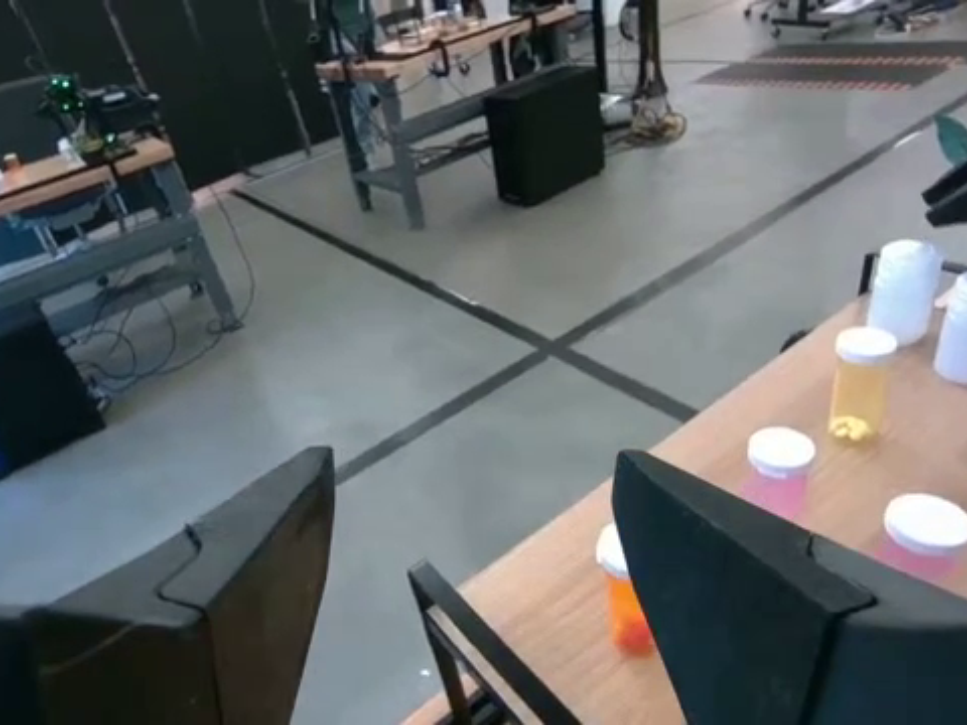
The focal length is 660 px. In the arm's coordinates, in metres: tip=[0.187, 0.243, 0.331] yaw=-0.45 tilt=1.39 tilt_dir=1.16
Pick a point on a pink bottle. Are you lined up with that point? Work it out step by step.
Pink bottle: pixel (782, 450)
Where the gripper would land if lowered straight down: below the image
Gap right in the image ≈ 0.120 m
Gap up in the image ≈ 0.144 m
Image right, in the arm's axes = (cos(yaw), sin(yaw)) = (cos(-0.45), sin(-0.45)) = (0.900, -0.435)
Image up, in the arm's axes = (-sin(yaw), cos(yaw)) = (0.435, 0.900)
Move = gap right × image right + gap up × image up = 0.120 × (0.900, -0.435) + 0.144 × (0.435, 0.900) = (0.171, 0.077) m
Goal = tip + move = (0.187, 0.243) + (0.171, 0.077) = (0.358, 0.320) m
Distance to move = √(0.171² + 0.077²) = 0.188 m
Lined up (within 0.02 m)? 0.188 ≥ 0.02, so no
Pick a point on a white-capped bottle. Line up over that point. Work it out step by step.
White-capped bottle: pixel (909, 268)
Where the gripper would land if lowered straight down: below the image
Gap right in the image ≈ 0.259 m
Gap up in the image ≈ 0.284 m
Image right, in the arm's axes = (cos(yaw), sin(yaw)) = (cos(-0.45), sin(-0.45)) = (0.900, -0.435)
Image up, in the arm's axes = (-sin(yaw), cos(yaw)) = (0.435, 0.900)
Move = gap right × image right + gap up × image up = 0.259 × (0.900, -0.435) + 0.284 × (0.435, 0.900) = (0.357, 0.143) m
Goal = tip + move = (0.187, 0.243) + (0.357, 0.143) = (0.544, 0.386) m
Distance to move = √(0.357² + 0.143²) = 0.385 m
Lined up to begin with (within 0.02 m)? 0.385 ≥ 0.02, so no
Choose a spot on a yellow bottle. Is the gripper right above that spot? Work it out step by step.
Yellow bottle: pixel (863, 343)
Where the gripper would land if lowered straight down: below the image
Gap right in the image ≈ 0.193 m
Gap up in the image ≈ 0.213 m
Image right, in the arm's axes = (cos(yaw), sin(yaw)) = (cos(-0.45), sin(-0.45)) = (0.900, -0.435)
Image up, in the arm's axes = (-sin(yaw), cos(yaw)) = (0.435, 0.900)
Move = gap right × image right + gap up × image up = 0.193 × (0.900, -0.435) + 0.213 × (0.435, 0.900) = (0.266, 0.108) m
Goal = tip + move = (0.187, 0.243) + (0.266, 0.108) = (0.453, 0.351) m
Distance to move = √(0.266² + 0.108²) = 0.287 m
Lined up (within 0.02 m)? 0.287 ≥ 0.02, so no
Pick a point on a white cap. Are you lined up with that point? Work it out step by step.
White cap: pixel (927, 522)
Where the gripper would land if lowered straight down: below the image
Gap right in the image ≈ 0.150 m
Gap up in the image ≈ 0.094 m
Image right, in the arm's axes = (cos(yaw), sin(yaw)) = (cos(-0.45), sin(-0.45)) = (0.900, -0.435)
Image up, in the arm's axes = (-sin(yaw), cos(yaw)) = (0.435, 0.900)
Move = gap right × image right + gap up × image up = 0.150 × (0.900, -0.435) + 0.094 × (0.435, 0.900) = (0.176, 0.019) m
Goal = tip + move = (0.187, 0.243) + (0.176, 0.019) = (0.363, 0.262) m
Distance to move = √(0.176² + 0.019²) = 0.177 m
Lined up (within 0.02 m)? 0.177 ≥ 0.02, so no
